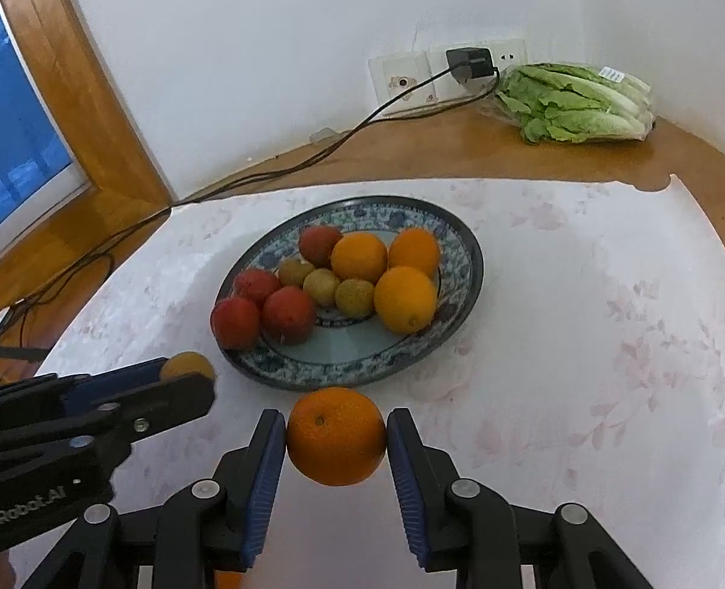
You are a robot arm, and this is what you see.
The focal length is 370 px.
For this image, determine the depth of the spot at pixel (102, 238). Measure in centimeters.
46.6

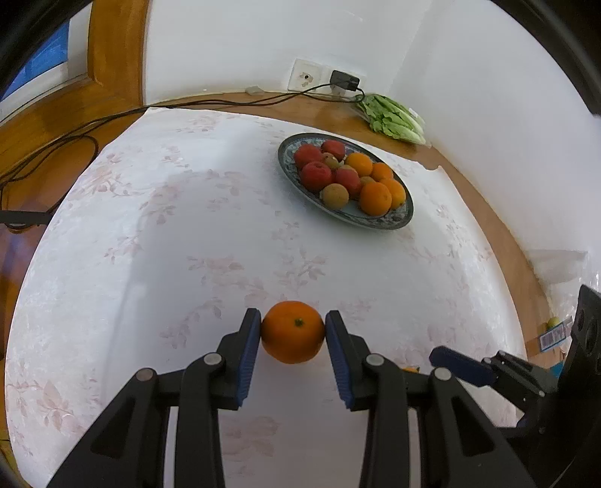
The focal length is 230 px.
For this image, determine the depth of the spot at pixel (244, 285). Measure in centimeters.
16.0

